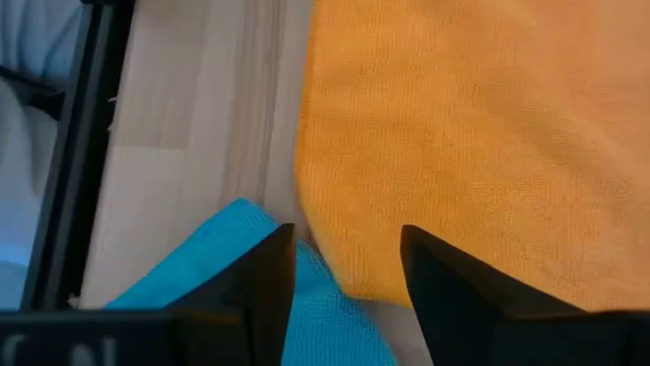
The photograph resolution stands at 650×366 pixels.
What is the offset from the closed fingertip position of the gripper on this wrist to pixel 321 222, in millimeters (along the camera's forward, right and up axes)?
(58, -12, -1)

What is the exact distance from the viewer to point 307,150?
175mm

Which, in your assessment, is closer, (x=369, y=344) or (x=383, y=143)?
(x=369, y=344)

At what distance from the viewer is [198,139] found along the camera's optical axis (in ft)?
0.599

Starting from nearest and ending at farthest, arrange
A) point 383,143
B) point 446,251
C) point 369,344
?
point 446,251 → point 369,344 → point 383,143

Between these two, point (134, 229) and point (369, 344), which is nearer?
point (369, 344)

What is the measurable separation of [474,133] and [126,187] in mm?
189

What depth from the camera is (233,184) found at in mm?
177

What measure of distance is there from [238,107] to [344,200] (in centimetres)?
7.9

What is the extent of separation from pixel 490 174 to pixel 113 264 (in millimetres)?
202

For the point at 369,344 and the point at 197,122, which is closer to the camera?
the point at 369,344

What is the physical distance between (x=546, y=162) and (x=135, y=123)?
22.2cm

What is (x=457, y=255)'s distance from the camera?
0.256 ft

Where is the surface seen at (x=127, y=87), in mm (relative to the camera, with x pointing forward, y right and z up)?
(192, -115, 55)

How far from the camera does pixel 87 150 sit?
18.5 cm

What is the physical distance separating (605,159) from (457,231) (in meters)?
0.082

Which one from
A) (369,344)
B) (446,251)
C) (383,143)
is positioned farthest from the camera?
(383,143)

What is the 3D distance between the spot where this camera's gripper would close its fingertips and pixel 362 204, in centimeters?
6.0

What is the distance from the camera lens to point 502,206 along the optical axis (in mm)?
162

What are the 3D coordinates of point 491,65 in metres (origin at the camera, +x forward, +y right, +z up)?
(0.174, 0.088, 0.062)

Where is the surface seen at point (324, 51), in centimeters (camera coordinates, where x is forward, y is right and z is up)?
(18.4, 0.0, 7.3)

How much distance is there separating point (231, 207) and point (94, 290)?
88mm

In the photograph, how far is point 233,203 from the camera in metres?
0.167

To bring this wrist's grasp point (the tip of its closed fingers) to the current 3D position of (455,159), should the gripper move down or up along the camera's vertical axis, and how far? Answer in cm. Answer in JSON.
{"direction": "up", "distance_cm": 3.0}

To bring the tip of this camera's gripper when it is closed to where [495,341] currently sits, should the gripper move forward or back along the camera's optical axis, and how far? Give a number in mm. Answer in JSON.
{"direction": "back", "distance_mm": 50}

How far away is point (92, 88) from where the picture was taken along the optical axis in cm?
19.0

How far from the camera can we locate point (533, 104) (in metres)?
0.169
